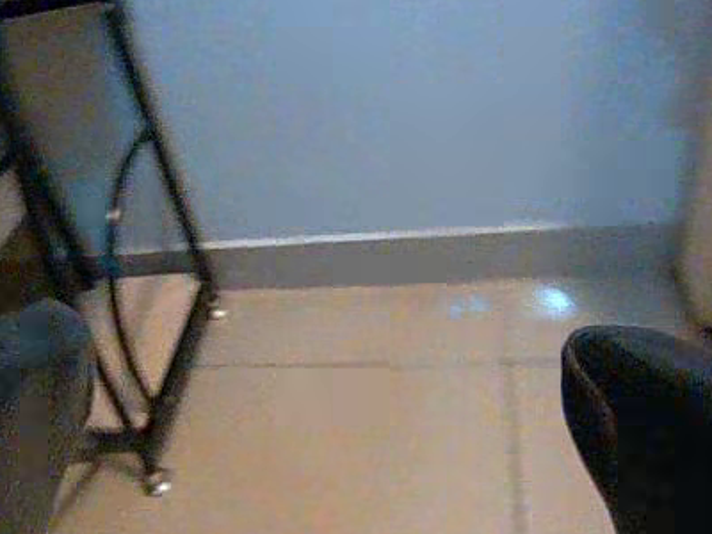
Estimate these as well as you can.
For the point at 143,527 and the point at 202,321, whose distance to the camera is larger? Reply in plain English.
The point at 202,321 is the farther one.
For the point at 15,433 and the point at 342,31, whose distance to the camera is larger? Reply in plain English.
The point at 342,31 is the farther one.
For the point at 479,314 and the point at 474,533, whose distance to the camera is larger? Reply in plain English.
The point at 479,314 is the farther one.
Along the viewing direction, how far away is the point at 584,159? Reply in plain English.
Roughly 39.7 inches.
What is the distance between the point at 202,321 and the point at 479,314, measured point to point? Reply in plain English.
Estimated: 16.8 inches.
